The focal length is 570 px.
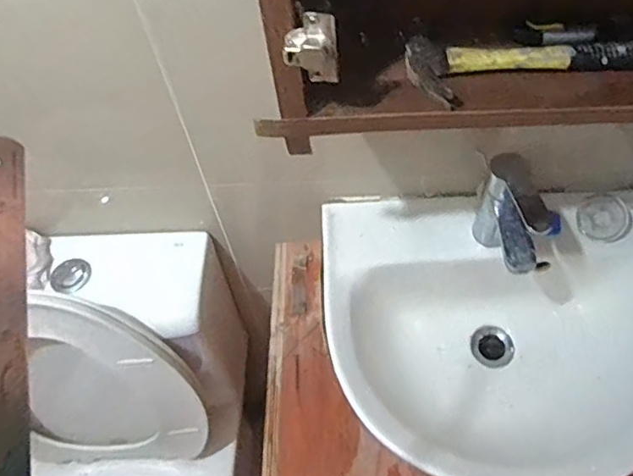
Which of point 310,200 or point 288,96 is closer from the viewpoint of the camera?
point 288,96

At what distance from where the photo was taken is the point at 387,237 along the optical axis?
0.780 m

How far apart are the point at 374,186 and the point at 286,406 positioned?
0.314 m

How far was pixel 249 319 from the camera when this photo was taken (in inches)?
44.13

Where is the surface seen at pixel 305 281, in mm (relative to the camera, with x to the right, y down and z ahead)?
(-15, 64, 867)

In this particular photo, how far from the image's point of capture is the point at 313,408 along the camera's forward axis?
749mm

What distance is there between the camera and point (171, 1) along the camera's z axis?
1.819ft

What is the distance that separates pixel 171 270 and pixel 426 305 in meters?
0.374

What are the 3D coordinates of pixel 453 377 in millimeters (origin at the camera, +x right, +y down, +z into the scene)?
(192, 194, 795)

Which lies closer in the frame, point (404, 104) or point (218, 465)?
point (404, 104)

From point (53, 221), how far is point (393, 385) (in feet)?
1.858

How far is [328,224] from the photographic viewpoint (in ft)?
2.591

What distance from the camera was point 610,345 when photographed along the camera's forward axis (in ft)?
2.476

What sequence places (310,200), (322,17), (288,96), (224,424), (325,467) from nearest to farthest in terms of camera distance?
(322,17)
(288,96)
(325,467)
(310,200)
(224,424)

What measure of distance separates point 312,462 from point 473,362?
0.852ft

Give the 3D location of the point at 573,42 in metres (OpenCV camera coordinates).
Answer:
(0.233, -0.177, 0.484)

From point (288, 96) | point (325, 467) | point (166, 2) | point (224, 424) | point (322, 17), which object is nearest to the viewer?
point (322, 17)

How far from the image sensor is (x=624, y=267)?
749 millimetres

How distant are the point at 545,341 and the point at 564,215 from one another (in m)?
0.181

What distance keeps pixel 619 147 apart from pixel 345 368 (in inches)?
19.14

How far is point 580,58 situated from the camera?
0.476 metres

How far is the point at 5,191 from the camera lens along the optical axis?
0.733 ft

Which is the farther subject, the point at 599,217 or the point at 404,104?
the point at 599,217
